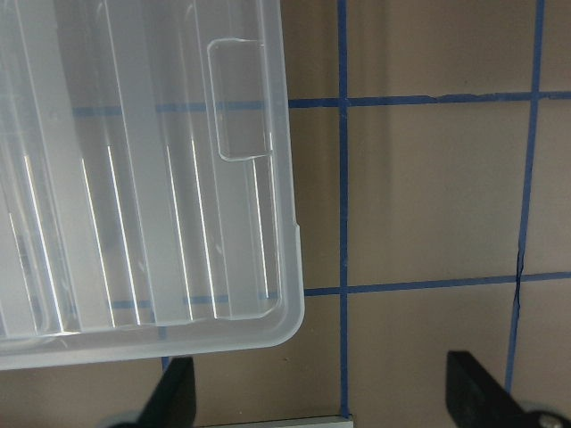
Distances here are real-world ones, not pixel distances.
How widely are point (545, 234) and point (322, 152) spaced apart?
0.324 m

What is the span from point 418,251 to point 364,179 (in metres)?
0.123

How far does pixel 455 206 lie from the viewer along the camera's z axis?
0.534 meters

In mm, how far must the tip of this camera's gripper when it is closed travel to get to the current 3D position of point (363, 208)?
381

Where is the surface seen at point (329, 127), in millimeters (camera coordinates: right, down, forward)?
(51, -105, 500)

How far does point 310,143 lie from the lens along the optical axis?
50.3 cm

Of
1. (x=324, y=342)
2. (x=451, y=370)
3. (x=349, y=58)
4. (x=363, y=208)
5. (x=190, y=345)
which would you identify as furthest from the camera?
(x=324, y=342)

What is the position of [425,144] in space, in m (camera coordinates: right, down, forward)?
(0.170, -0.087, 0.513)

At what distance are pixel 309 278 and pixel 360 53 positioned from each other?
0.931 feet

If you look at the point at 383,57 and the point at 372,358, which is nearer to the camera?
the point at 383,57

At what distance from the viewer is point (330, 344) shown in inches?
22.26

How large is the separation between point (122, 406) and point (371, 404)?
0.346 metres

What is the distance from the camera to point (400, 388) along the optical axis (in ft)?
1.935

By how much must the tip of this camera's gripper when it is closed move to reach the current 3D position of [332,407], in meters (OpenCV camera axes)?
(0.052, 0.218, 0.429)

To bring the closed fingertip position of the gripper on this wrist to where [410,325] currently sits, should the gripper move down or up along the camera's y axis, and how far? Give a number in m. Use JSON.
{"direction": "down", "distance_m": 0.096}

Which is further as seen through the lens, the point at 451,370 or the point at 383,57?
the point at 383,57

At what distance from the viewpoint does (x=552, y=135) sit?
0.525 m

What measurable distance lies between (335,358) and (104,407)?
0.320 metres

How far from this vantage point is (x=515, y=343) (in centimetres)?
58.9

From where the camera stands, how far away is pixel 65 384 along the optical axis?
1.803 feet

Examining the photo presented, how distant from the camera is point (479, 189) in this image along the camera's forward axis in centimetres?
53.2

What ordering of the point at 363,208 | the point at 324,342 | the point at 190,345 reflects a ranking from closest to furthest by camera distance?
the point at 190,345 < the point at 363,208 < the point at 324,342

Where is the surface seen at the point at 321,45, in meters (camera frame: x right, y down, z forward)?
(0.039, -0.195, 0.478)

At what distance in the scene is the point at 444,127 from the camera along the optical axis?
1.675 ft

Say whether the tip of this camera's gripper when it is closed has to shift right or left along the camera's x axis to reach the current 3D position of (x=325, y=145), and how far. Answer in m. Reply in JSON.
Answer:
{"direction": "right", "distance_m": 0.034}

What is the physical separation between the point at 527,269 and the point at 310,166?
1.089 feet
